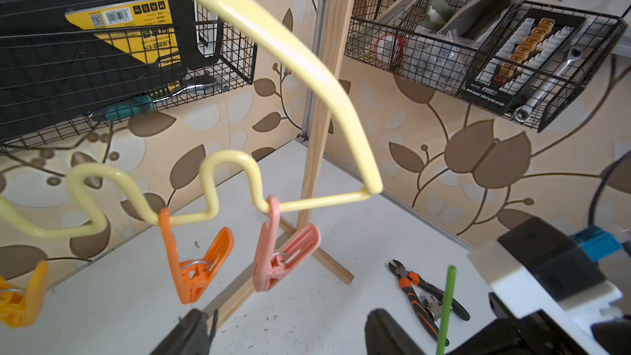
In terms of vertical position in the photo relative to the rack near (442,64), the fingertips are further down.
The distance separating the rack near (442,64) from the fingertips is 43 cm.
